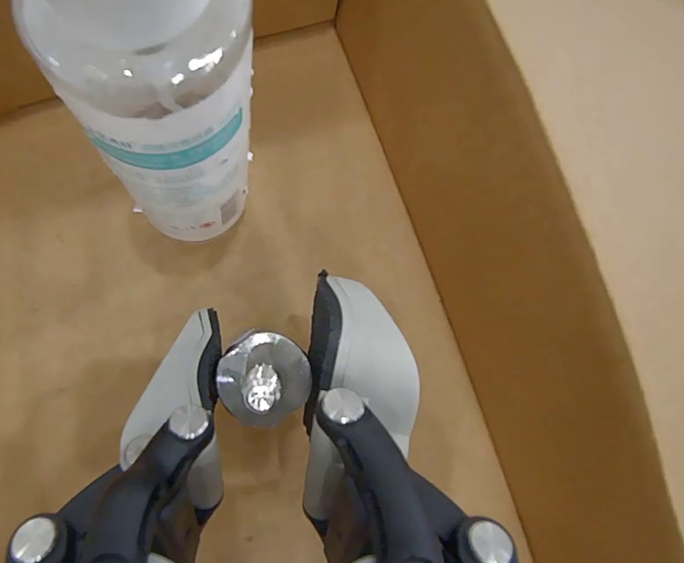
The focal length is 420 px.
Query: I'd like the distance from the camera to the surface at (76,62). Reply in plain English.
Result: The depth of the surface at (76,62) is 63 millimeters.
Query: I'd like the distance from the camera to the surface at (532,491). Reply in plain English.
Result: The depth of the surface at (532,491) is 155 millimeters.
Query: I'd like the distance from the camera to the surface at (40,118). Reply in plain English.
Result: The depth of the surface at (40,118) is 151 millimeters.
